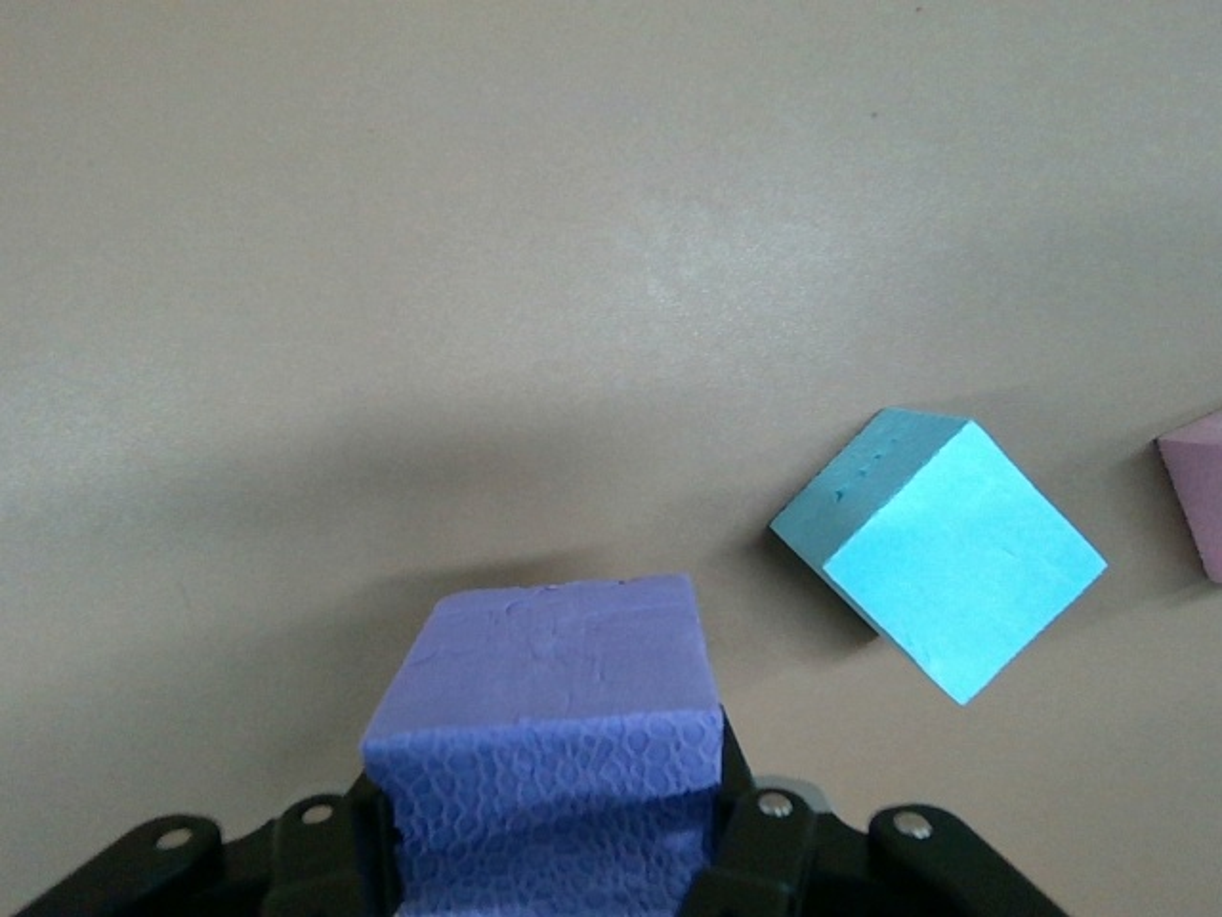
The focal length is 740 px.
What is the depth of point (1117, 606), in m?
0.27
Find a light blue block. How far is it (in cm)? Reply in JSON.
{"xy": [923, 524], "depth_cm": 20.8}
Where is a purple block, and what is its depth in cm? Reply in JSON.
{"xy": [541, 746], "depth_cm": 11.6}
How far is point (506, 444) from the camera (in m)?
0.25
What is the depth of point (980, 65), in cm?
24.6
